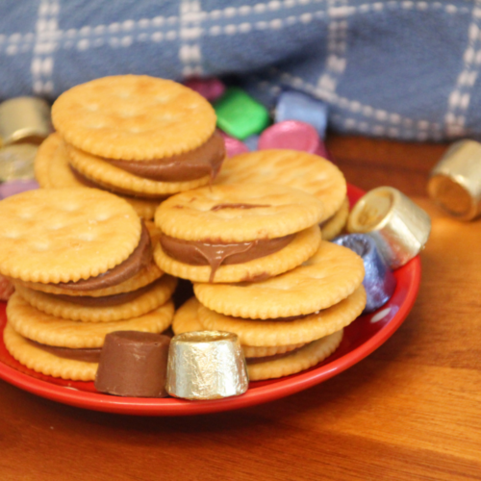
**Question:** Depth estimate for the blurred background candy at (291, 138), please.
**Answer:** Somewhere near 14.8 in.

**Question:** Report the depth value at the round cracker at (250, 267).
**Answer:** Approximately 10.1 in.

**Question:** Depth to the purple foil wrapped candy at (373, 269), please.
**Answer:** The depth is 11.0 in.

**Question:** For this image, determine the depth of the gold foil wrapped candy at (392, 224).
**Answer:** 11.5 in, roughly.

